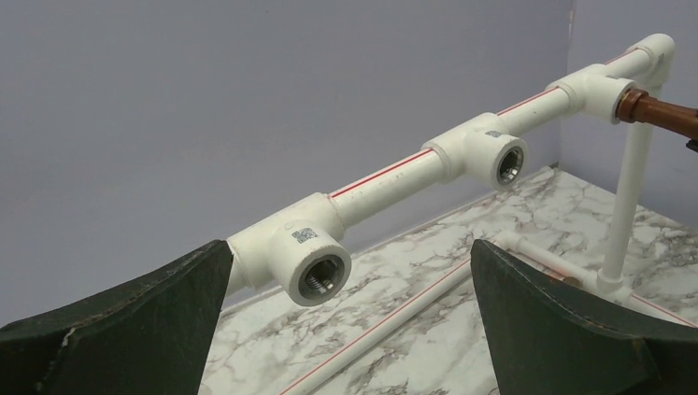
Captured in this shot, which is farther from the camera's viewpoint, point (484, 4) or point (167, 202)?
point (484, 4)

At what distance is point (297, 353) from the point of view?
63.2 centimetres

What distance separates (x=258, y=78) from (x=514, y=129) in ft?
1.356

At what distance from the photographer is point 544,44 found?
0.794 metres

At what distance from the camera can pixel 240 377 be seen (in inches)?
24.22

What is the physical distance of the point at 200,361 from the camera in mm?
124

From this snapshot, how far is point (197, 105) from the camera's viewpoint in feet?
1.879

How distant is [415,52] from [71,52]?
48.6cm

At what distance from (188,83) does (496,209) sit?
2.071ft

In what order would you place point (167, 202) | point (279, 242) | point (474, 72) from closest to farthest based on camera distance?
point (279, 242) < point (167, 202) < point (474, 72)

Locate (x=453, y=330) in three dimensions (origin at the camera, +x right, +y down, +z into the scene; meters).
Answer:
(0.161, 0.204, 0.613)

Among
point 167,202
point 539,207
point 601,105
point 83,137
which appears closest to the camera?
point 601,105

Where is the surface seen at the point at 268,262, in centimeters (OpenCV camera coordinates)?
(-4.2, 3.5, 21.6)

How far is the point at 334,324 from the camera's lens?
0.669 meters

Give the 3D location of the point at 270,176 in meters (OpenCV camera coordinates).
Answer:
(-0.127, -0.035, 0.668)

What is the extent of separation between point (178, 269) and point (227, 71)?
512 mm

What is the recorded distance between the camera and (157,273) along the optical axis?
111 millimetres

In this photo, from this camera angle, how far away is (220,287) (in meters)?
0.140

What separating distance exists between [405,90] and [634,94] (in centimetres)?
43.1

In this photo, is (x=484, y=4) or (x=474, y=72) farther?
(x=474, y=72)

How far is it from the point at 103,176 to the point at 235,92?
0.212 m

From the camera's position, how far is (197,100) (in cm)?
57.0

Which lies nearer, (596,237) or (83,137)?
(83,137)
